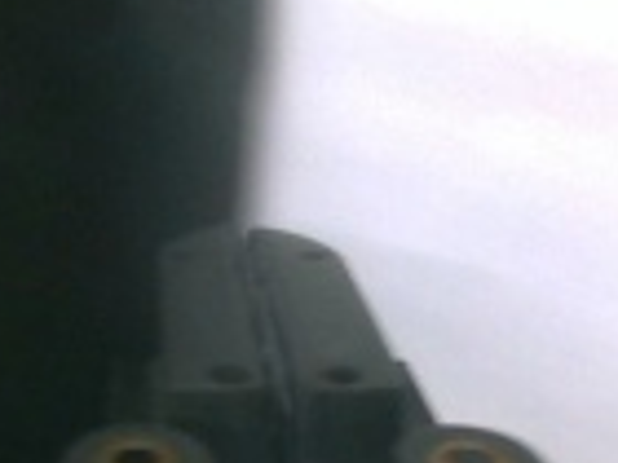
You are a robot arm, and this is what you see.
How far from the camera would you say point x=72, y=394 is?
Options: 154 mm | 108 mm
154 mm
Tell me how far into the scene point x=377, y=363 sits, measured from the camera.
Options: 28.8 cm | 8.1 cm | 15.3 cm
8.1 cm
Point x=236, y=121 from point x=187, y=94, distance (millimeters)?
10 mm
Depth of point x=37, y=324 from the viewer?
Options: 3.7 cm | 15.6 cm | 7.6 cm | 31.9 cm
15.6 cm
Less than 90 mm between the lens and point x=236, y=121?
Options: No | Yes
No
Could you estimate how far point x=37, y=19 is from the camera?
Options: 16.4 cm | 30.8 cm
16.4 cm
